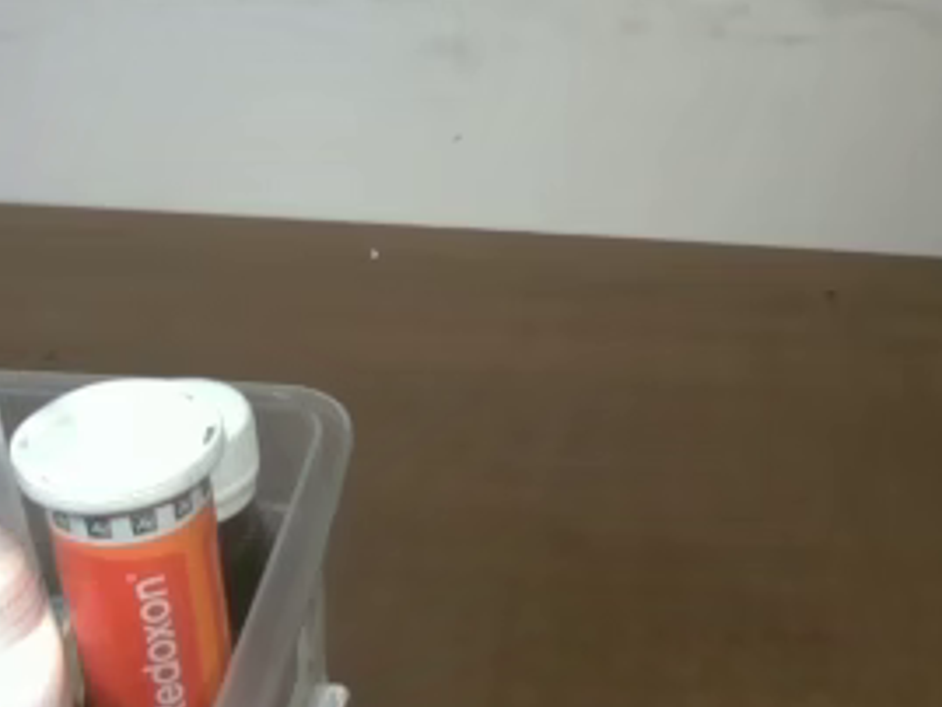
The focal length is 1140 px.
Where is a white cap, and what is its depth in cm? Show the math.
Position in the image: (117, 446)
Endpoints: (17, 466), (219, 426)
Size in pixels = √((219 − 17)² + (466 − 426)²) = 206 px
Actual size ≈ 3.3 cm
Depth = focal length × actual size / size in pixels = 1140 × 3.3 / 206 = 18.3 cm
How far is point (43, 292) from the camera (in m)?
0.546
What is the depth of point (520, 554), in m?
0.389
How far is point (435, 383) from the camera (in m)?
0.486
